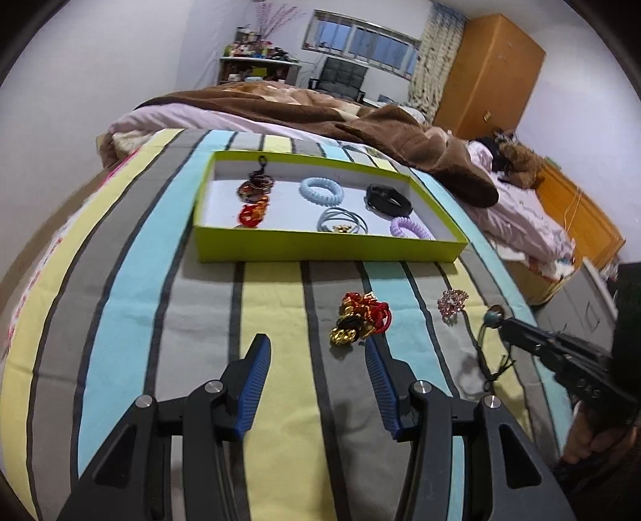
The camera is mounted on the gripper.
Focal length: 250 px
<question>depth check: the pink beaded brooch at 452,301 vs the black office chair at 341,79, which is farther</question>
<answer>The farther one is the black office chair.</answer>
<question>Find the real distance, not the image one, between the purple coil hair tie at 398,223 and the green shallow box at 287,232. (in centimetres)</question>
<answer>15.3 centimetres</answer>
